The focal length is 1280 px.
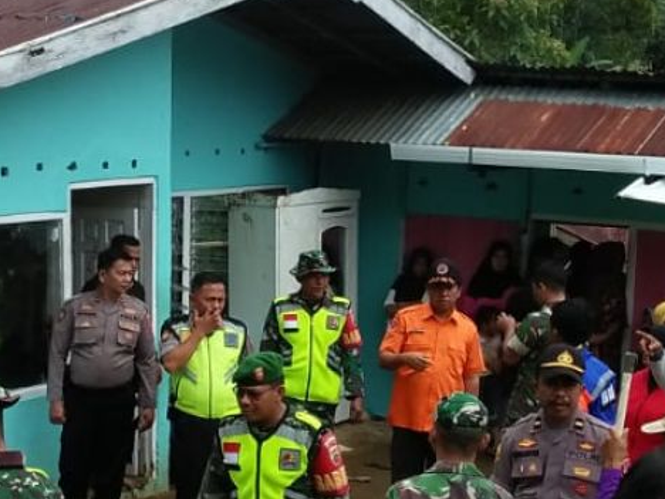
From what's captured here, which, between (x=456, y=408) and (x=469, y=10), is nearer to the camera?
(x=456, y=408)

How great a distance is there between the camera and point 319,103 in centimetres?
1076

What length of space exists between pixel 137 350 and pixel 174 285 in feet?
6.11

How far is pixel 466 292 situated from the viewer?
10423 mm

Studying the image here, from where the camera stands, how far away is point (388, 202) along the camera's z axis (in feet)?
35.9

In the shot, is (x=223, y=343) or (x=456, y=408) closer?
(x=456, y=408)

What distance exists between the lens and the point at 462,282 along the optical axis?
1067 cm

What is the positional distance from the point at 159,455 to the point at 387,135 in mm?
3083

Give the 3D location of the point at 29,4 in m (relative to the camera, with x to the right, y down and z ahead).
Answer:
(-1.91, -1.53, 7.99)

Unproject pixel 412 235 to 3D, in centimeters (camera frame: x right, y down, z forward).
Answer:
(67, -12, 1094)

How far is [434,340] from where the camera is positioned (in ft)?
24.3

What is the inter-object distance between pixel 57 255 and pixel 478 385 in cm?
280

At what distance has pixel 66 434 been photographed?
24.5 feet

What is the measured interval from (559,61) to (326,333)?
568 inches

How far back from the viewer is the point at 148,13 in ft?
24.7

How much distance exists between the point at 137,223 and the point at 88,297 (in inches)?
55.3

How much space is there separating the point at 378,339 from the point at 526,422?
19.5ft

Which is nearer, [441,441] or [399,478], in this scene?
[441,441]

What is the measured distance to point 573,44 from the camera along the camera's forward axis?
2766cm

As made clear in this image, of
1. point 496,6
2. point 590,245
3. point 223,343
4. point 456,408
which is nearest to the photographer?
point 456,408

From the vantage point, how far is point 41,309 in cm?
798

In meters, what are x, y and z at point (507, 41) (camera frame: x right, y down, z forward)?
(2.60, -3.09, 19.57)

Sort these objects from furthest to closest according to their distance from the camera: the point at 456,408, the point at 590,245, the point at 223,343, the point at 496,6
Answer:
1. the point at 496,6
2. the point at 590,245
3. the point at 223,343
4. the point at 456,408
